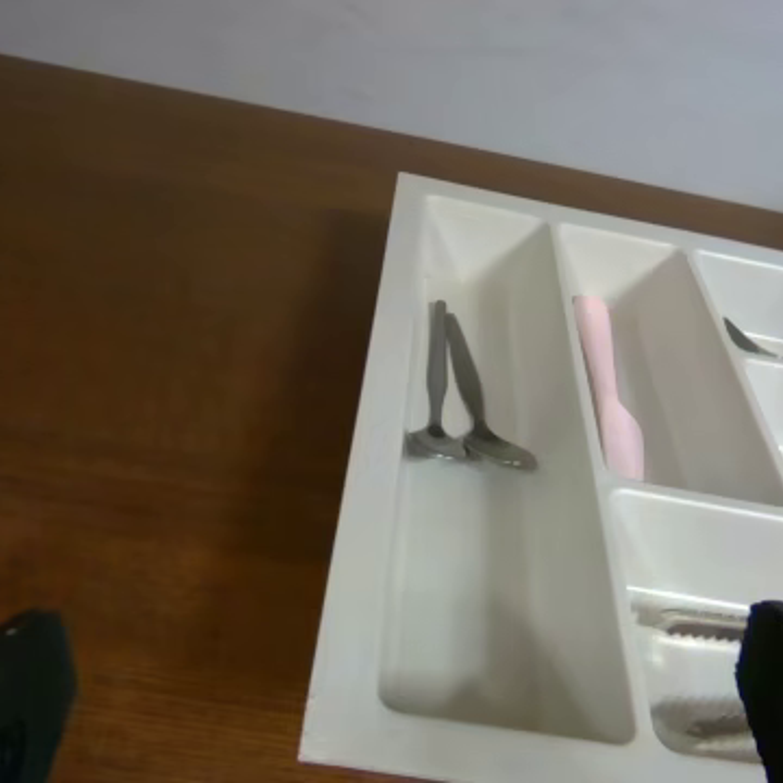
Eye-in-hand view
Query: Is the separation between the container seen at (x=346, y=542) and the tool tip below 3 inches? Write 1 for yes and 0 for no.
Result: 0
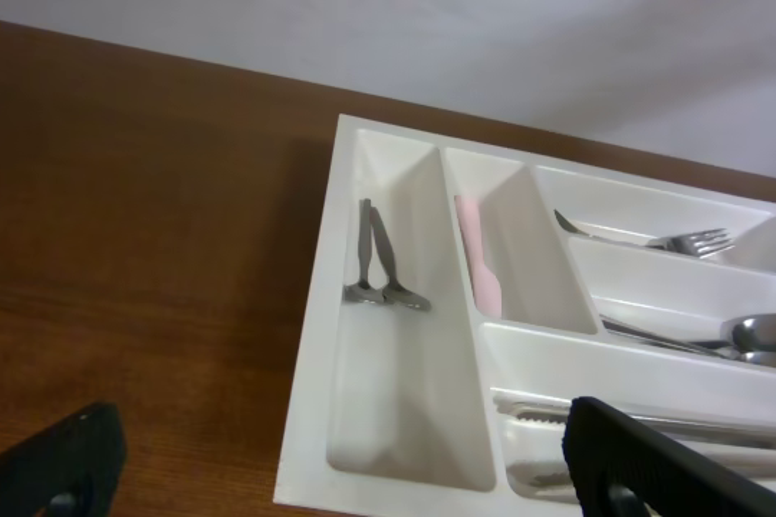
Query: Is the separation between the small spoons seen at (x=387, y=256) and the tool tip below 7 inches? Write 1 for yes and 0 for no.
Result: 0
